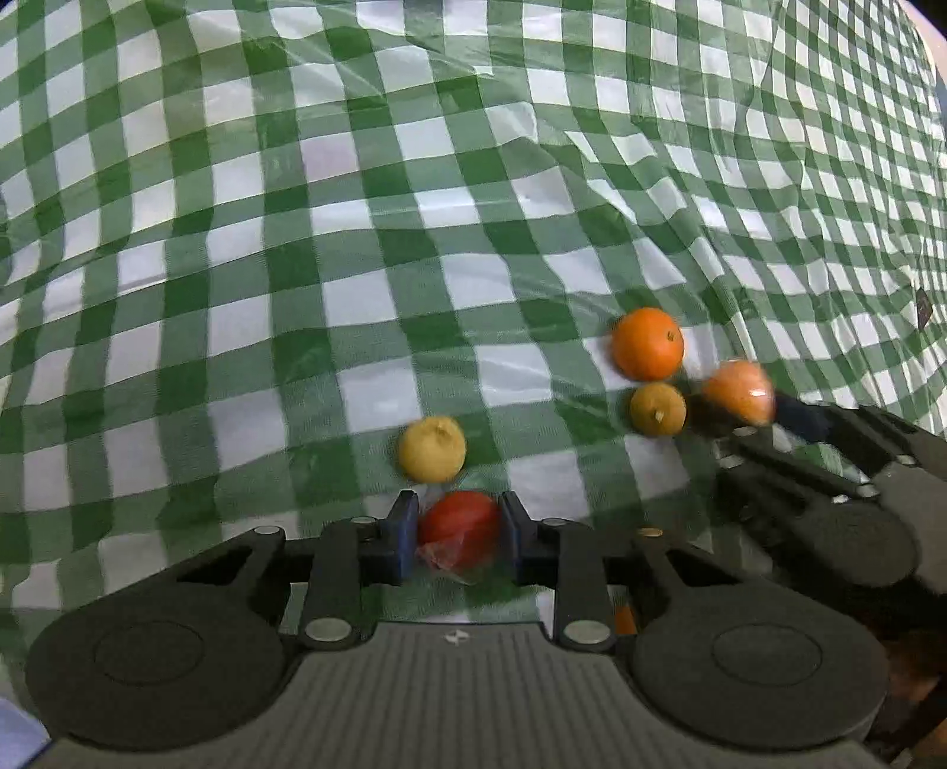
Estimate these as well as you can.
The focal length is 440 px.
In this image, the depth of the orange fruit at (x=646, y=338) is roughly 20 centimetres.
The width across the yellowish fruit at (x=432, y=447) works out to 3 centimetres.
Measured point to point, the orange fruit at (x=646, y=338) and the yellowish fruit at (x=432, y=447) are 12 centimetres apart.
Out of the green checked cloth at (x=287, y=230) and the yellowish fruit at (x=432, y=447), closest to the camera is the yellowish fruit.
